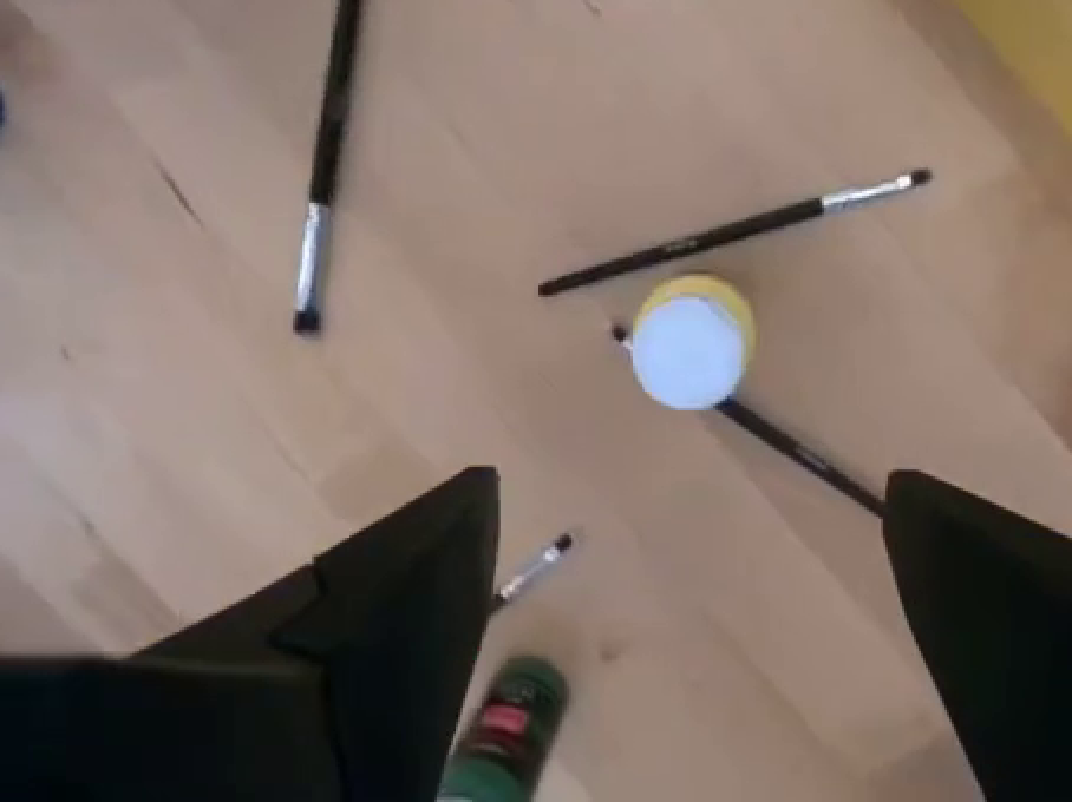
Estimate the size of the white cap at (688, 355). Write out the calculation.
Real size: about 2.7 cm
Edge pixels: (688, 296), (688, 409)
Size in the image = 409 - 296 = 113 px
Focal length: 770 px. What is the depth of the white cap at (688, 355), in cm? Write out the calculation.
Distance from the camera = focal length * real size / size in the image = 770 * 2.7 / 113 = 18.4 cm
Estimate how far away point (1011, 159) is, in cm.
25.2
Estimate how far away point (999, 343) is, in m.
0.26
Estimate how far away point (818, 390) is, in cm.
27.5
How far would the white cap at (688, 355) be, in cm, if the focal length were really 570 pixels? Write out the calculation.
Distance from the camera = focal length * real size / size in the image = 570 * 2.7 / 113 = 13.6 cm
